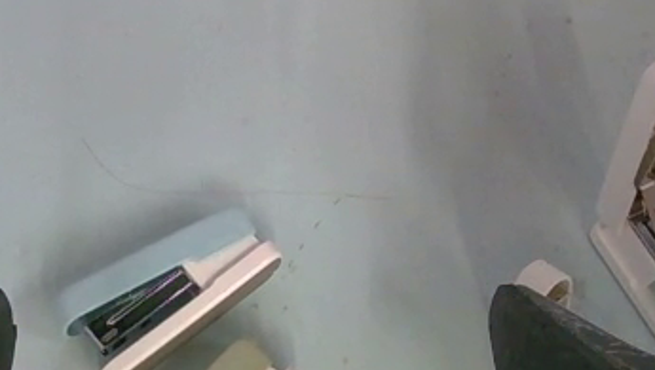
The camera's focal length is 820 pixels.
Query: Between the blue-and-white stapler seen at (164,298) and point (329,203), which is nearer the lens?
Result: blue-and-white stapler seen at (164,298)
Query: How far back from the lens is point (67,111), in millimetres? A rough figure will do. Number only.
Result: 431
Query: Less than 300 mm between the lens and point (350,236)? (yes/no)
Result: No
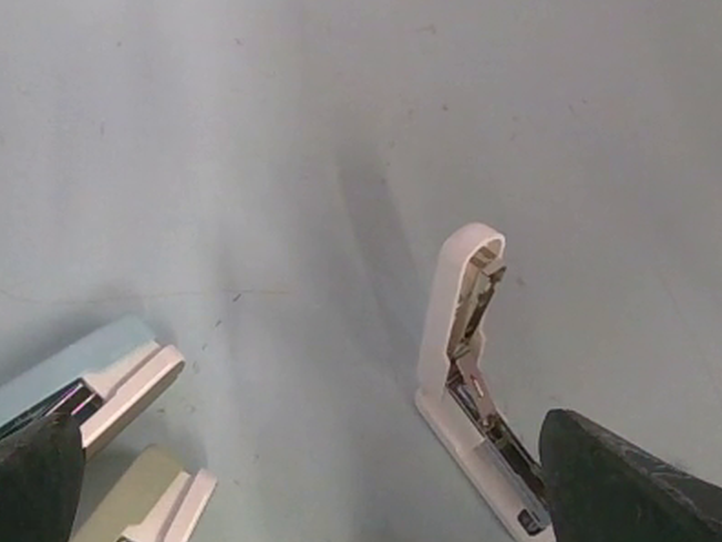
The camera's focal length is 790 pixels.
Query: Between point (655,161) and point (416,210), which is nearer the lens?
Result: point (416,210)
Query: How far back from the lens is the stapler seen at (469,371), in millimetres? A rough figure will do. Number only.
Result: 395
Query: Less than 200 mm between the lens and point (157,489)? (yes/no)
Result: No
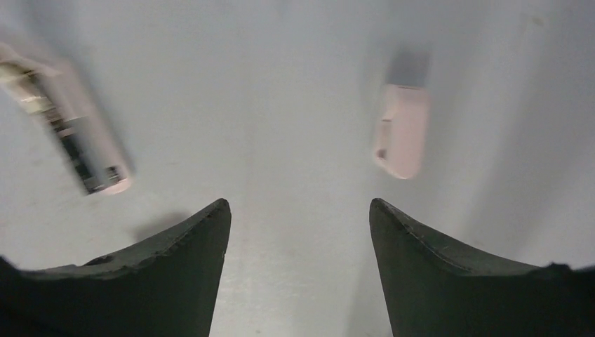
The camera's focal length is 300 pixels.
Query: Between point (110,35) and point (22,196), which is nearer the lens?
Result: point (110,35)
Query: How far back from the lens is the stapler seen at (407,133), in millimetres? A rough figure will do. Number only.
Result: 215
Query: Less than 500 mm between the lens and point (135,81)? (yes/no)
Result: Yes
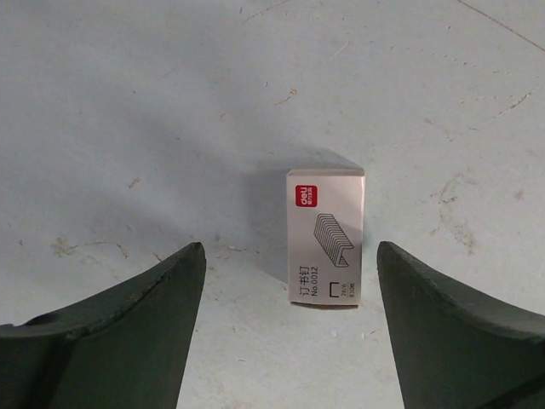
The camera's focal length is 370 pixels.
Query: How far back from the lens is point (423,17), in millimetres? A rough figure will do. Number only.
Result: 131
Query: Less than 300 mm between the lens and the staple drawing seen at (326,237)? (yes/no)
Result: Yes
